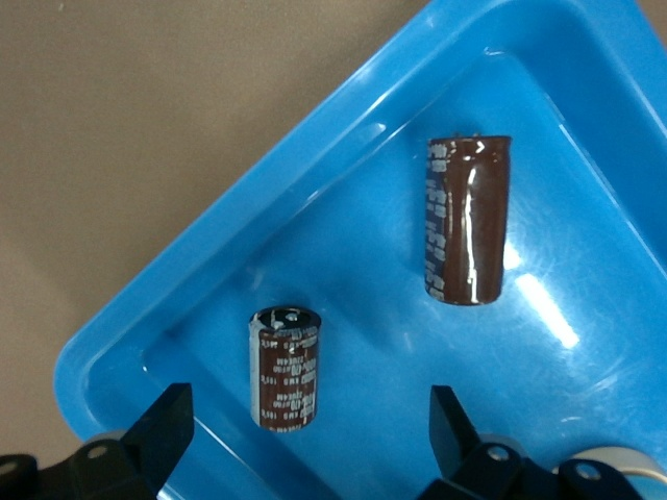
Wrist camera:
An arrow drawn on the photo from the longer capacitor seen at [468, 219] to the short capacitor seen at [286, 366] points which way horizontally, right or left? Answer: Left
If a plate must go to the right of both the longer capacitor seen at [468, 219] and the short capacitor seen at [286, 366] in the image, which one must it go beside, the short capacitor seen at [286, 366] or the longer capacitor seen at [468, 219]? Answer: The longer capacitor
